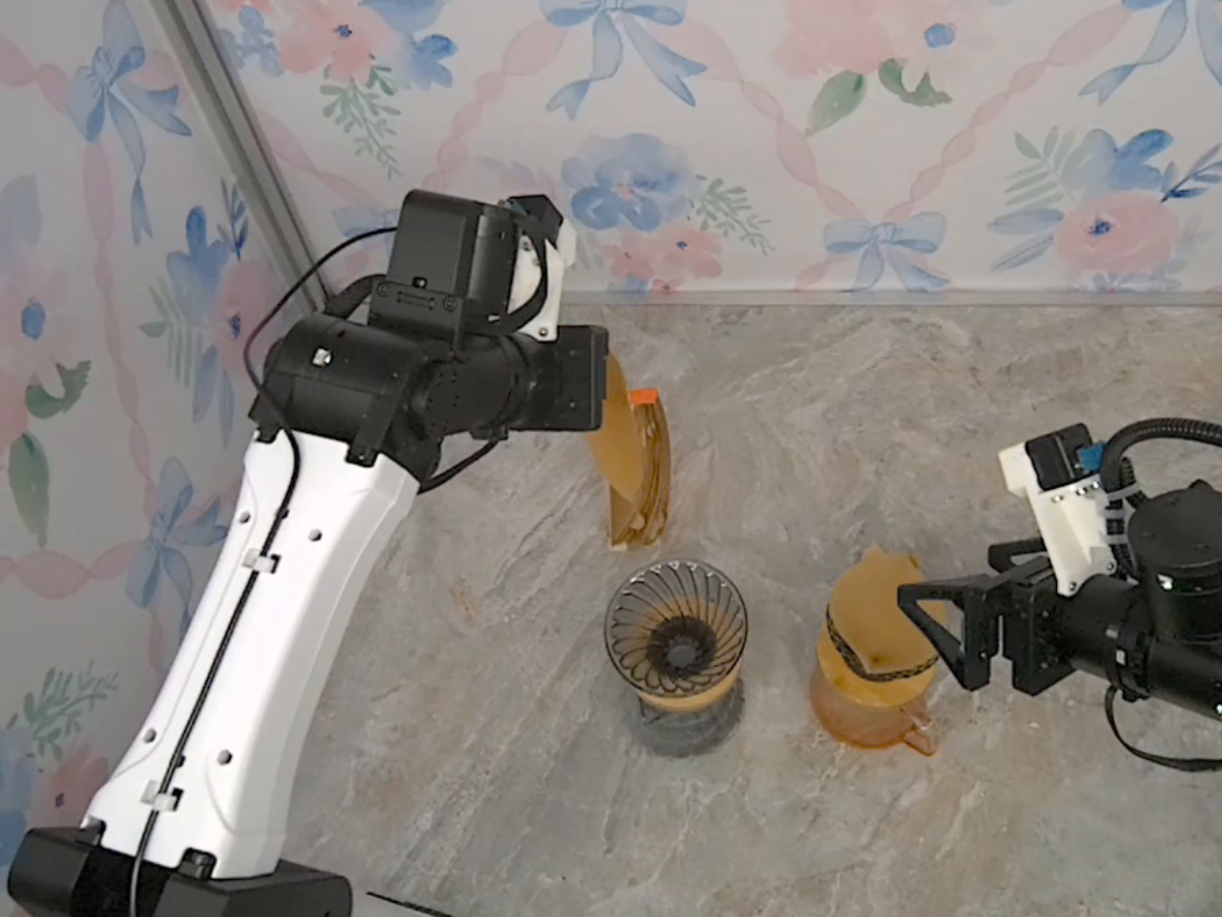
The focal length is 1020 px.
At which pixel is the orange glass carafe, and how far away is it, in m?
(879, 725), 0.906 m
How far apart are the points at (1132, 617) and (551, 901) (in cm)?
52.8
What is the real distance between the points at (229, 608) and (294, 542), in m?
0.036
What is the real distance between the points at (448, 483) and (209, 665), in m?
0.199
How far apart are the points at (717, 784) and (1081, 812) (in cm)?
30.9
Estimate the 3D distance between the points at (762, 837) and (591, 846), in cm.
14.1
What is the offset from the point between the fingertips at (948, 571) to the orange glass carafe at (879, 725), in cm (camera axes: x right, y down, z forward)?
-1.7, 17.4, 22.6
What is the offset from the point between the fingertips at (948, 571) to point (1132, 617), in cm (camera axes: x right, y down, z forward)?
7.5, 0.5, -12.5
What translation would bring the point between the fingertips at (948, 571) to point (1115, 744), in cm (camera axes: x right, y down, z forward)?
7.5, 8.2, -10.0
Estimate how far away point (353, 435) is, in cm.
45.1
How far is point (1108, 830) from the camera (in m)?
0.851
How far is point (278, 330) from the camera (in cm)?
121.0
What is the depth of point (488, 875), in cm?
82.3
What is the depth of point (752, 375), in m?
1.173
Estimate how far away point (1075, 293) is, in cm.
129.2
